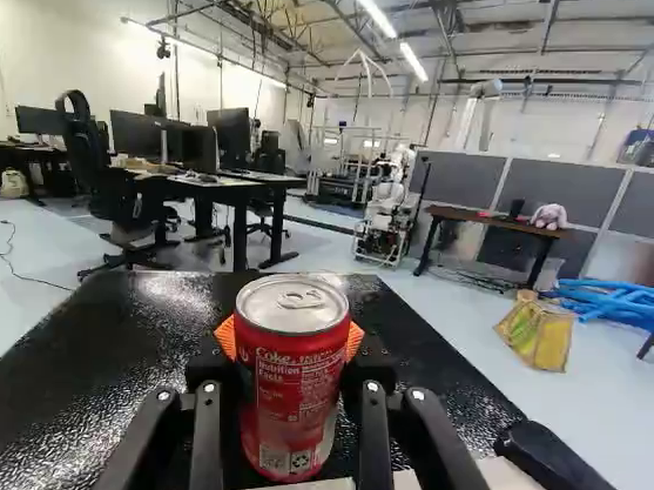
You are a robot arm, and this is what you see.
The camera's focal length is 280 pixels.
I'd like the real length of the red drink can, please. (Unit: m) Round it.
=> I'd say 0.12 metres.
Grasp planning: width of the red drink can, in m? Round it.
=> Just about 0.05 metres.
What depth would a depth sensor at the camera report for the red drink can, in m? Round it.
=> Close to 0.13 metres.
